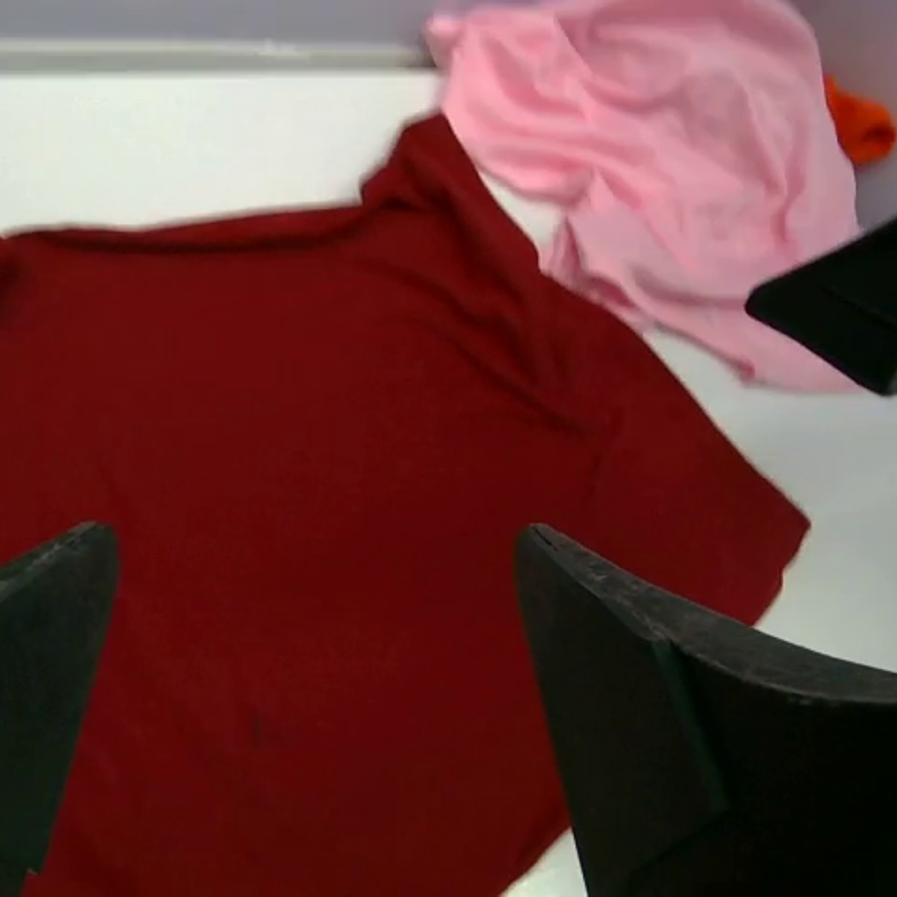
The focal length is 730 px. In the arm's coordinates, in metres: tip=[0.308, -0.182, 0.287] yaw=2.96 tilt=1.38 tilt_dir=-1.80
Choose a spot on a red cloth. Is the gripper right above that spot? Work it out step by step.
Red cloth: pixel (318, 412)
Where the gripper would land: (208, 719)
Gap right in the image: about 0.053 m
Gap up in the image: about 0.186 m
Image right, in the arm's axes = (cos(yaw), sin(yaw)) = (cos(2.96), sin(2.96)) = (-0.984, 0.181)
Image up, in the arm's axes = (-sin(yaw), cos(yaw)) = (-0.181, -0.984)
Move = gap right * image right + gap up * image up = 0.053 * (-0.984, 0.181) + 0.186 * (-0.181, -0.984) = (-0.086, -0.173) m
New position = tip + move = (0.308, -0.182) + (-0.086, -0.173) = (0.222, -0.355) m
Length of the move = sqrt((-0.086)^2 + (-0.173)^2) = 0.193 m
Lined up (within 0.02 m)? 0.193 >= 0.02, so no
